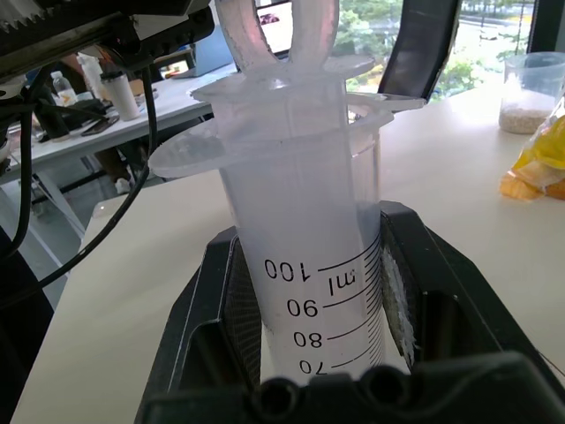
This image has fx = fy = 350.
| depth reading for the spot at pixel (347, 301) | 8 cm |
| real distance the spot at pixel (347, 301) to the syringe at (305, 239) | 2 cm |
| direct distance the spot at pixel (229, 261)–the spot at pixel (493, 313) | 5 cm |
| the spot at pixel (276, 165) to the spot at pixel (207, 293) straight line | 3 cm |
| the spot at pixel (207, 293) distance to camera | 7 cm |
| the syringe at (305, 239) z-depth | 7 cm |
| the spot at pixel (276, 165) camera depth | 6 cm |
